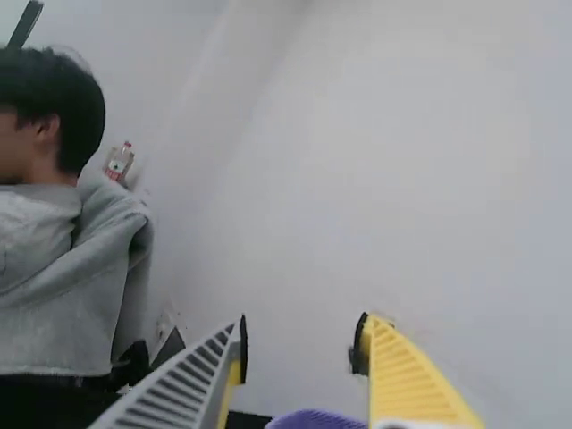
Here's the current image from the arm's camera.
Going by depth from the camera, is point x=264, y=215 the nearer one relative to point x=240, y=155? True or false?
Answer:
True
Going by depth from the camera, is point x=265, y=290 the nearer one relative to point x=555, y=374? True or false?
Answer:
False
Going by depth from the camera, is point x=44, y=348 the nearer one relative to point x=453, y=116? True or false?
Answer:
True
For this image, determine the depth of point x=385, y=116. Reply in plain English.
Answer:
The depth is 37.6 inches.
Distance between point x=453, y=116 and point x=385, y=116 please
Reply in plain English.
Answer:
Estimated: 6.8 inches.
